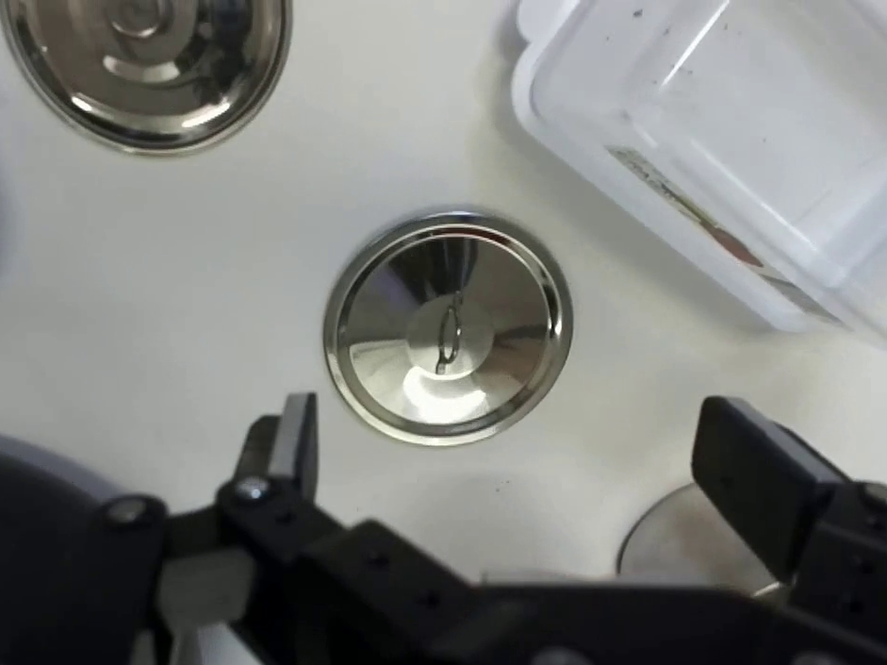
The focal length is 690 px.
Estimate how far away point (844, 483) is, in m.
0.122
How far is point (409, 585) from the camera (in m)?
0.088
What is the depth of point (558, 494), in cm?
31.4
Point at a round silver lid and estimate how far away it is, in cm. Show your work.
Location: (446, 331)
Edge pixels: (360, 416), (534, 242)
Apparent size = sqrt((534 - 360)^2 + (416 - 242)^2) = 246 px
Actual size: about 10.1 cm
Distance from the camera = focal length * actual size / apparent size = 690 * 10.1 / 246 = 28.3 cm
